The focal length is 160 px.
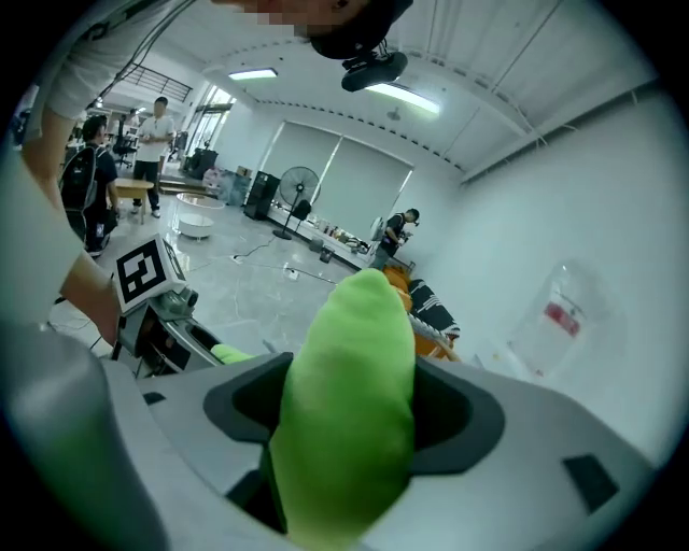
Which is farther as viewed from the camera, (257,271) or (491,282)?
(257,271)

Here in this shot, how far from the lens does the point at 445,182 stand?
270.6 centimetres

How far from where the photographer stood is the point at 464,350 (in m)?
1.006

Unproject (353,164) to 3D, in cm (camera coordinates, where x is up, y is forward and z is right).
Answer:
(242.6, 310.5, 6.7)

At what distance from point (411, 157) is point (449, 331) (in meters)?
3.250

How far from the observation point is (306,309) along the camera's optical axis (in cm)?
160.4

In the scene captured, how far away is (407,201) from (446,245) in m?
1.258

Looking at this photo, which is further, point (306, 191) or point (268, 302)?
point (306, 191)

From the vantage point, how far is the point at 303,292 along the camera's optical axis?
6.131 feet

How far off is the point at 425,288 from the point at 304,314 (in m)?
1.705

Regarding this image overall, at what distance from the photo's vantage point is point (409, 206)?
2.973 meters

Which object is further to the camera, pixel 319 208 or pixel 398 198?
pixel 319 208

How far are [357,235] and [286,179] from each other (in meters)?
1.829

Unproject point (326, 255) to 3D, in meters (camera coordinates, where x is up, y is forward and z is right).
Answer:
(0.390, 3.060, -0.454)

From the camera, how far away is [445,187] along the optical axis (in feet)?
8.962

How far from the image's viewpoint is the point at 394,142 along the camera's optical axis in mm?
2705

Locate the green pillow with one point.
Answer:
[345,421]

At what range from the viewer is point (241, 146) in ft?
10.569
